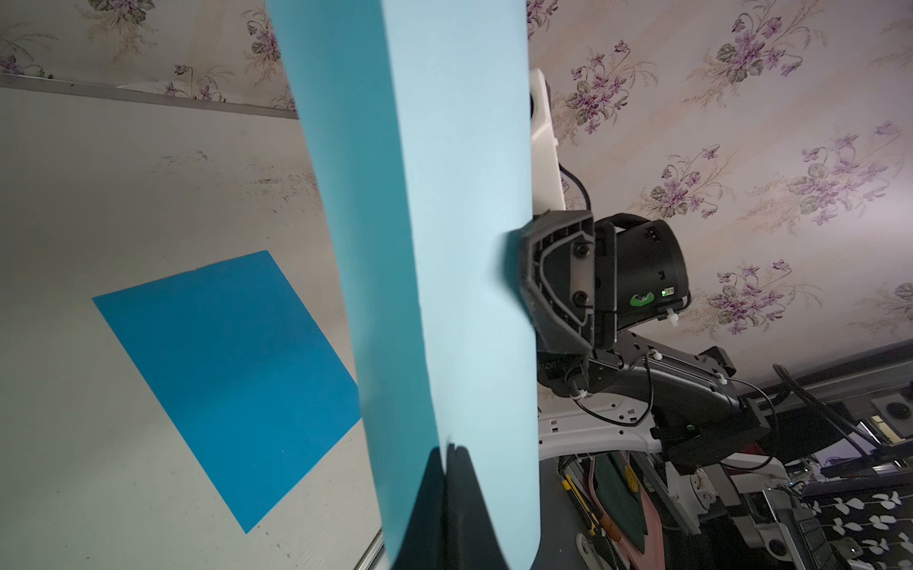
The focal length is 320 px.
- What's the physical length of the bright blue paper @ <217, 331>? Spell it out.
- Thirty centimetres
